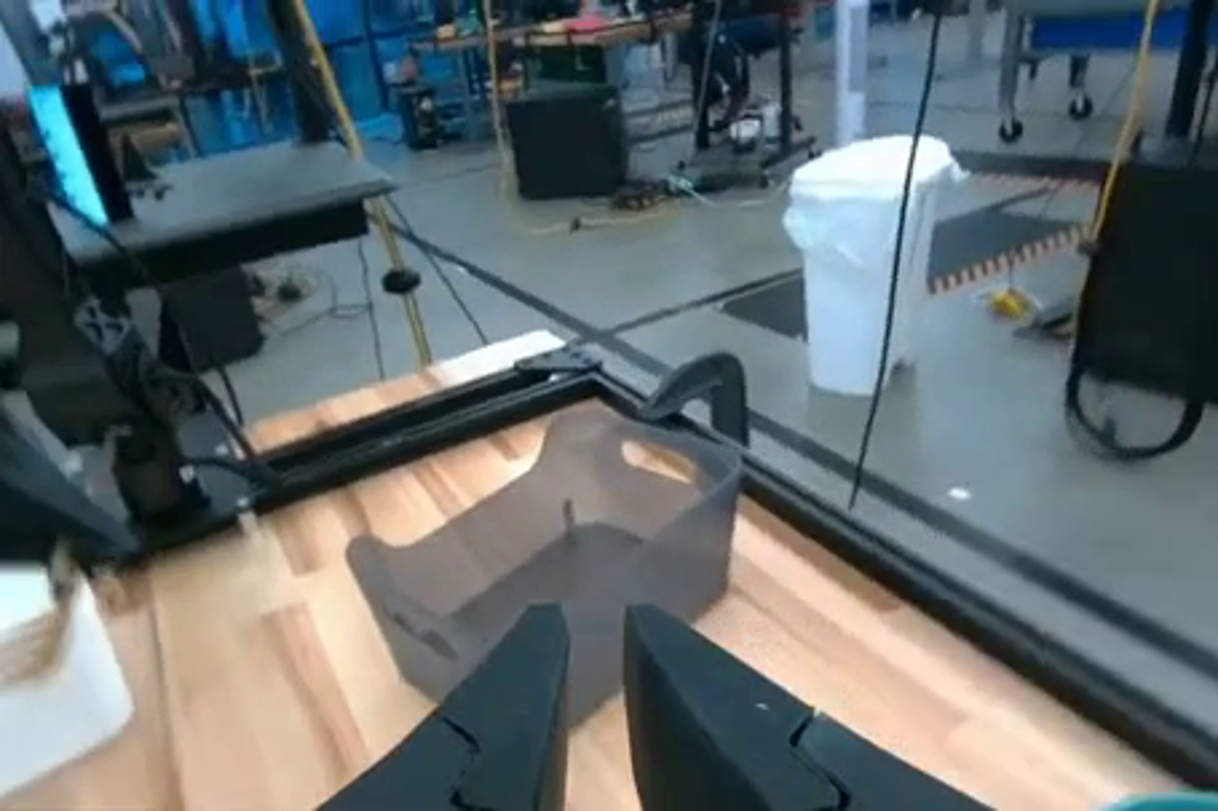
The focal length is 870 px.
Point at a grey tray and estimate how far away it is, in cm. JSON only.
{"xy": [598, 536], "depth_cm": 56.8}
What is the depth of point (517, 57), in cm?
491.5
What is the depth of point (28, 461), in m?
0.318
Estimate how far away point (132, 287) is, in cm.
97.7
